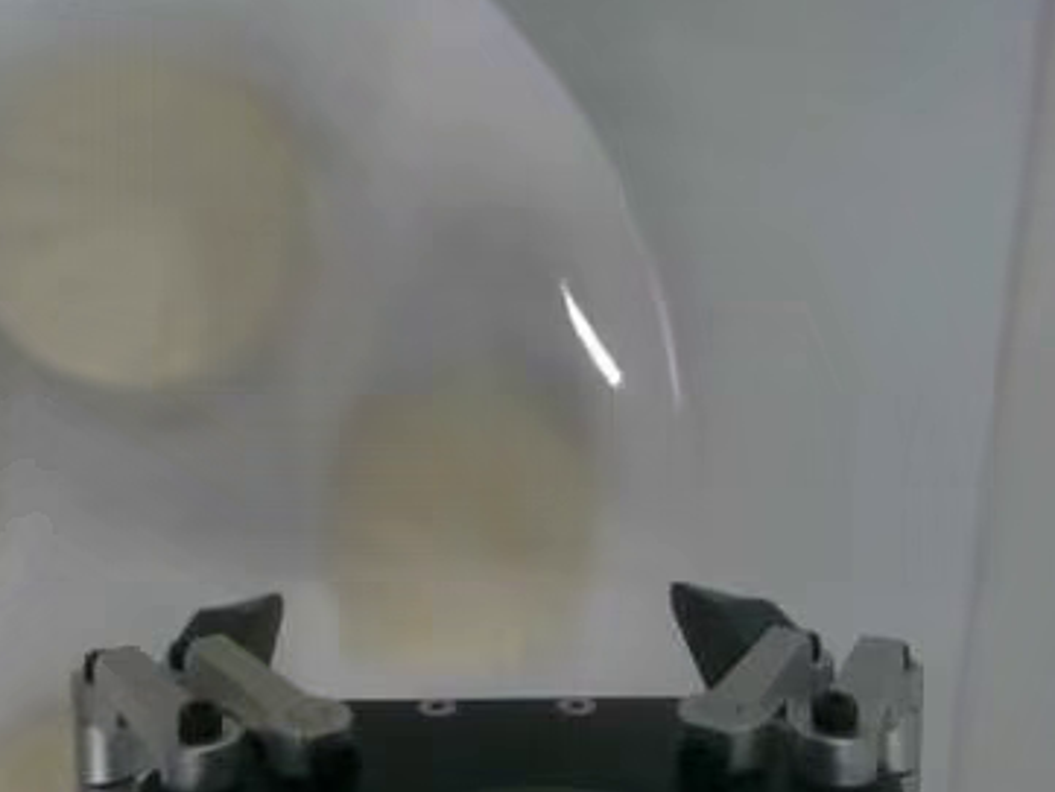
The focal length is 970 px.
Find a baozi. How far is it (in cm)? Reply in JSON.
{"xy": [127, 214], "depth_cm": 23.8}
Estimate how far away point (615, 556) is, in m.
0.29
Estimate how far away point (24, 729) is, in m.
0.23
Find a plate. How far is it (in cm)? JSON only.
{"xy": [621, 331], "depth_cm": 28.2}
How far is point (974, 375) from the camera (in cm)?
38.0
